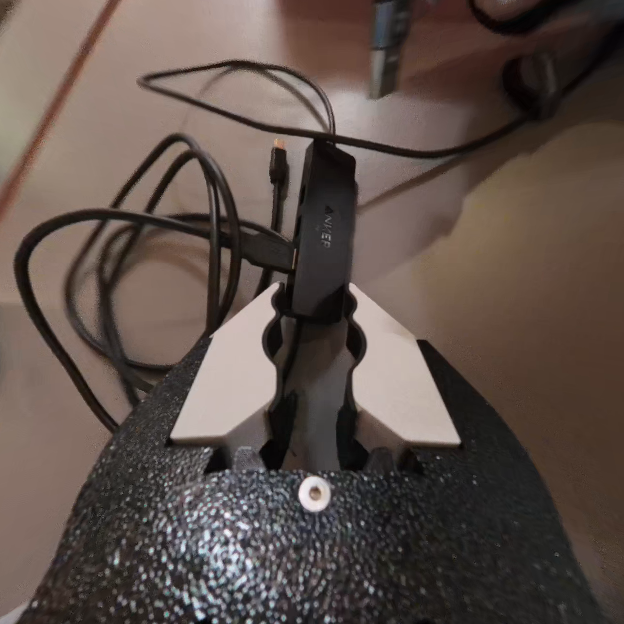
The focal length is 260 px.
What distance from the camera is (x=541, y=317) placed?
0.132 m

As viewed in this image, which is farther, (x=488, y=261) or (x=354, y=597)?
(x=488, y=261)

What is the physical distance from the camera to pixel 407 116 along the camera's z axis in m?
0.175

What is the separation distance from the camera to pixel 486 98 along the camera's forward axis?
16.5cm

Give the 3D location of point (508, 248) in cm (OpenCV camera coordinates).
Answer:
(10.7, -3.5, 14.2)

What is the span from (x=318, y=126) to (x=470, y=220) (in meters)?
0.125

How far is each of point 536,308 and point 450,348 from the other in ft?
0.152

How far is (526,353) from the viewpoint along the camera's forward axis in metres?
0.129

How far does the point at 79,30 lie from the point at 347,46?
310mm

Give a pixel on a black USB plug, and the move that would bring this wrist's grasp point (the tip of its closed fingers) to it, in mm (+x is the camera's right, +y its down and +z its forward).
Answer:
(270, 251), offset (-23, -18, -8)

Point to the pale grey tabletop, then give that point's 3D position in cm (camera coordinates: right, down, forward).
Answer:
[101, 388], at (-14.4, 5.3, 18.0)

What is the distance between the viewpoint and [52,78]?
0.900 feet

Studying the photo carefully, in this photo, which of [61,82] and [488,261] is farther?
[61,82]

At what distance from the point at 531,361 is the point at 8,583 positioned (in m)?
0.332

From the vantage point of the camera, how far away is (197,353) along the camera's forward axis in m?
0.087

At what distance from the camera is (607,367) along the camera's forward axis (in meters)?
0.121

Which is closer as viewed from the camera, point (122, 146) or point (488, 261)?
point (488, 261)

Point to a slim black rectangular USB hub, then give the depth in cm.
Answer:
[326,229], 15.3 cm

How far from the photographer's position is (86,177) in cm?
23.0

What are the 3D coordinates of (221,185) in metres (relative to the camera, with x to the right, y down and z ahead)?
(-0.046, -0.065, 0.134)
